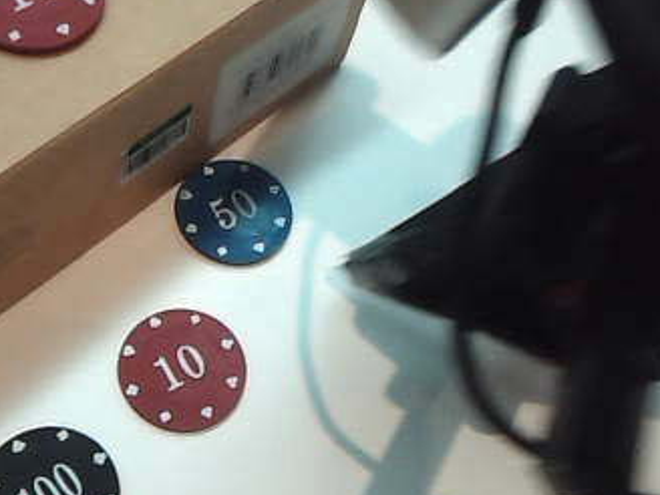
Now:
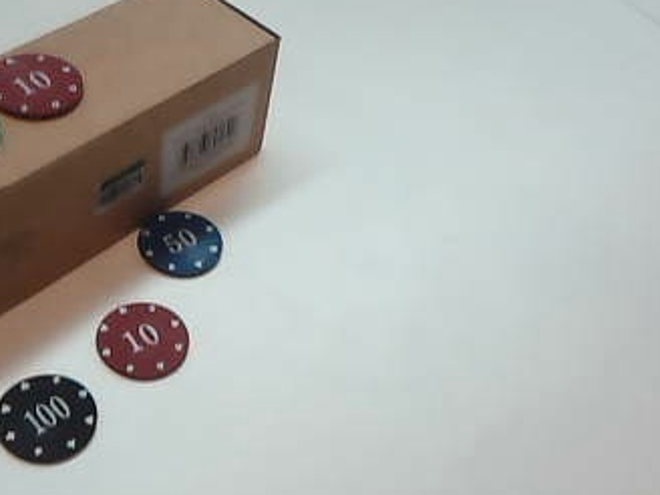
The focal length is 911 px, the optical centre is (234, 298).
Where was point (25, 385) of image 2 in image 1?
[18, 444]
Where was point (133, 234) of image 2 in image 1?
[170, 194]
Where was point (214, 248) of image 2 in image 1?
[280, 221]
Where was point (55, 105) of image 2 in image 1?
[61, 30]
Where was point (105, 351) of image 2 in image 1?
[131, 388]
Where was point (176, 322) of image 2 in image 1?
[228, 342]
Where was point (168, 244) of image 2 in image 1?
[217, 214]
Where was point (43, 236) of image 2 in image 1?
[43, 228]
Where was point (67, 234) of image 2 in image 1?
[78, 217]
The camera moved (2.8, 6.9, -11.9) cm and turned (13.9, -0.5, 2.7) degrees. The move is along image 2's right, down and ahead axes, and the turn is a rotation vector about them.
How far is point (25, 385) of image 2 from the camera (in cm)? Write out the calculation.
Same point in image 1: (18, 444)
Lens distortion: small
Corrected for the turn = (18, 444) rotated by (-13.9, 0.5, -2.7) degrees = (24, 695)
Disparity in y = 695 − 385 = 310 px
Pixels from centre = 695 − 298 = 397 px
Depth = (focal length × move down − pixels from centre × move ahead) ÷ disparity = (911 × 6.9 − 397 × (-11.9)) ÷ 310 = (6285.9 − (-4724.3)) ÷ 310 = 11010.2 ÷ 310 = 35.5 cm
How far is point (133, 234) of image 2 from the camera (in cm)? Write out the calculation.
Same point in image 1: (170, 194)
Lens distortion: small
Corrected for the turn = (170, 194) rotated by (-13.9, 0.5, -2.7) degrees = (178, 419)
Disparity in y = 419 − 234 = 185 px
Pixels from centre = 419 − 298 = 121 px
Depth = (focal length × move down − pixels from centre × move ahead) ÷ disparity = (911 × 6.9 − 121 × (-11.9)) ÷ 185 = (6285.9 − (-1439.9)) ÷ 185 = 7725.8 ÷ 185 = 41.8 cm
